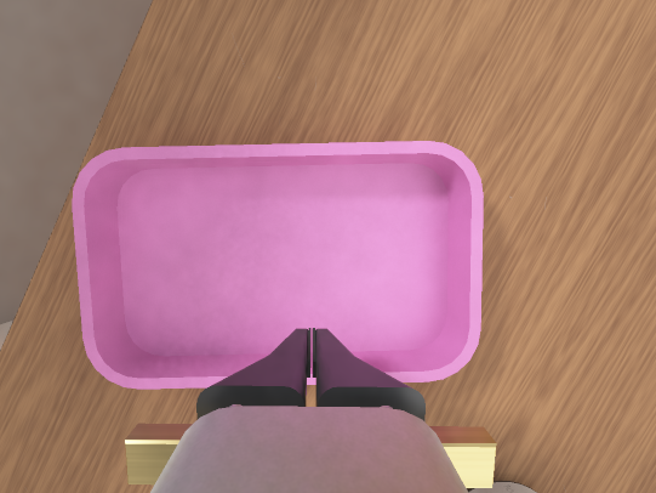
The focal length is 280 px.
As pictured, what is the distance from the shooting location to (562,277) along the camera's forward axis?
18.6cm

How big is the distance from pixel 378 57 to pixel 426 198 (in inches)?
3.45

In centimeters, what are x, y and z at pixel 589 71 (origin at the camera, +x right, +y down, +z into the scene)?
(15.4, -10.5, 17.5)

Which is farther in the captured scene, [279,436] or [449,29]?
[449,29]

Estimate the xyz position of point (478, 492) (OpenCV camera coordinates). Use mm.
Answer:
(93, 154, 188)

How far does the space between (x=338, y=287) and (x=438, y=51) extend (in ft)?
0.498

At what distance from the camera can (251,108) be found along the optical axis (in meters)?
0.164

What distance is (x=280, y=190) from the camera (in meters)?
0.166

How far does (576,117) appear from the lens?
0.581 feet

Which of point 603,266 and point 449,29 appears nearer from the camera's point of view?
point 449,29

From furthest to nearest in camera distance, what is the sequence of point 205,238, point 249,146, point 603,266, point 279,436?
point 603,266 > point 205,238 > point 249,146 > point 279,436

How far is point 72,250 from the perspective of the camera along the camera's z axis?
0.538 feet

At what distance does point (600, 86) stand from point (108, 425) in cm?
37.0

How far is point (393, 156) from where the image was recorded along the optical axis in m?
0.149

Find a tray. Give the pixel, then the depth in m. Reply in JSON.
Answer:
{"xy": [278, 258], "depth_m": 0.170}

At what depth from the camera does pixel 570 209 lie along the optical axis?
0.598 ft

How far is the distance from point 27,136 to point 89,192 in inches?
10.12

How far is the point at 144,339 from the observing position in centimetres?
16.9
